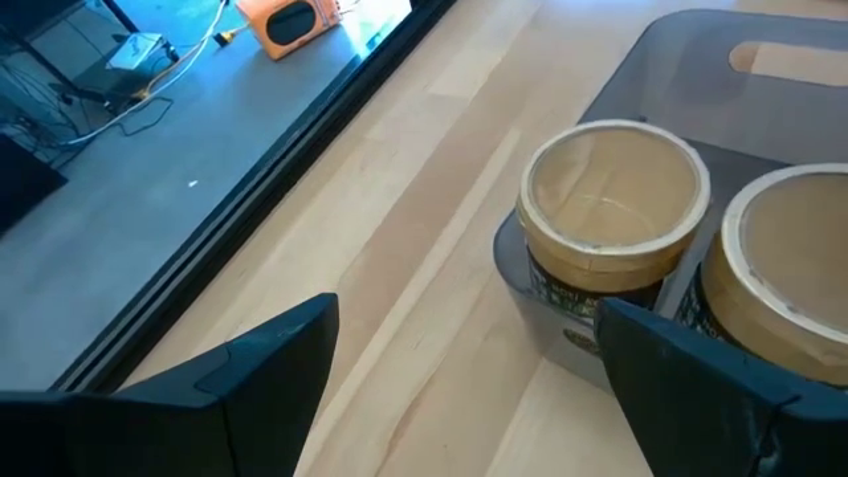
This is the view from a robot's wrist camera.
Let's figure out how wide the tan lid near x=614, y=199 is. 5.5 cm
